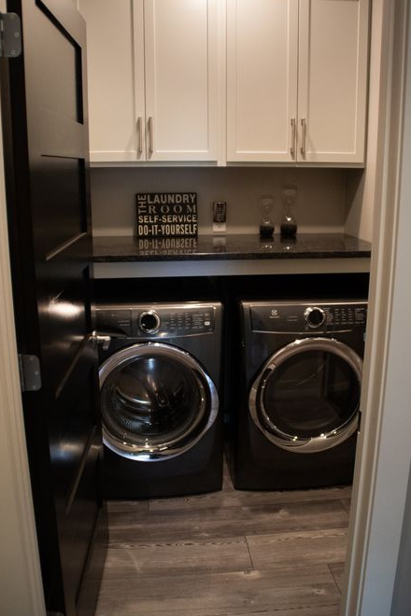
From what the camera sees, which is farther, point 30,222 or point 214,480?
point 214,480

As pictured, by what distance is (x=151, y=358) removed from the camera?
2389 millimetres

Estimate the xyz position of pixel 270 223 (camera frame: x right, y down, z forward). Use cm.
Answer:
(35, -45, 298)

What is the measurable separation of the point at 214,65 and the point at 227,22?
0.20 metres

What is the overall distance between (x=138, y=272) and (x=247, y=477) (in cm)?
106

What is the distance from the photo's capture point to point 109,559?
7.05 ft

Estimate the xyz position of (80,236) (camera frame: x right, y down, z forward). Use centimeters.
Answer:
(-38, -22, 170)

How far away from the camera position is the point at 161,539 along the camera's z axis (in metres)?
2.26

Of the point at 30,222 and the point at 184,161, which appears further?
the point at 184,161

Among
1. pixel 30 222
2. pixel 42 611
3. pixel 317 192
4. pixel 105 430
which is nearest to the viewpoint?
pixel 30 222

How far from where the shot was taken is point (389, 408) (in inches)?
51.3

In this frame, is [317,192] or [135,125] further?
[317,192]

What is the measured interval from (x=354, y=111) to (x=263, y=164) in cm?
52

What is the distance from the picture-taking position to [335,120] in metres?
2.76

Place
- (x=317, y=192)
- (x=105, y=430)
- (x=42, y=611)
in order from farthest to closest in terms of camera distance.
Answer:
(x=317, y=192)
(x=105, y=430)
(x=42, y=611)

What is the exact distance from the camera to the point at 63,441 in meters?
1.43

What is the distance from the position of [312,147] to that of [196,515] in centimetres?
182

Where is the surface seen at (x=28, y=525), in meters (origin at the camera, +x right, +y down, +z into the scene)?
(-0.40, 0.49, 1.28)

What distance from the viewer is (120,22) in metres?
2.57

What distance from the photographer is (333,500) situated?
253 cm

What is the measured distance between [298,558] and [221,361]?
818mm

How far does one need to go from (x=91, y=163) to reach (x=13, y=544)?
73.5 inches

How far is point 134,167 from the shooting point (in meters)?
2.94
